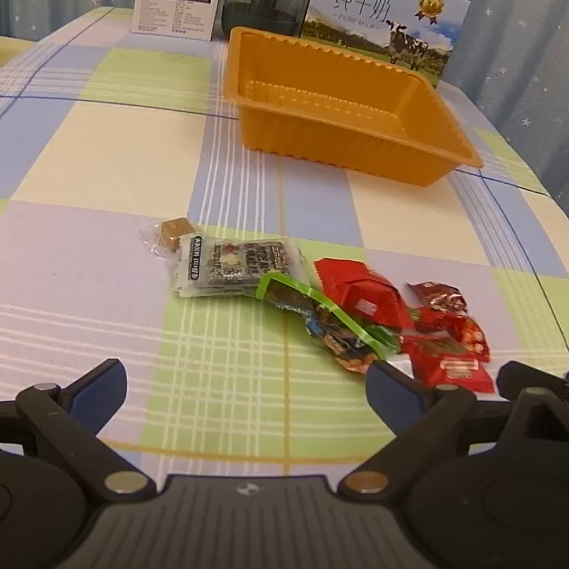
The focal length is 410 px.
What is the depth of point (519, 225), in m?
0.434
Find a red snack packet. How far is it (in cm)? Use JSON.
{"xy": [362, 292], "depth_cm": 25.5}
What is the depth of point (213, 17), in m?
0.581
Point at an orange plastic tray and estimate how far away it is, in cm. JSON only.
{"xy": [378, 138], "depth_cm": 36.2}
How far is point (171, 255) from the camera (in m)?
0.290
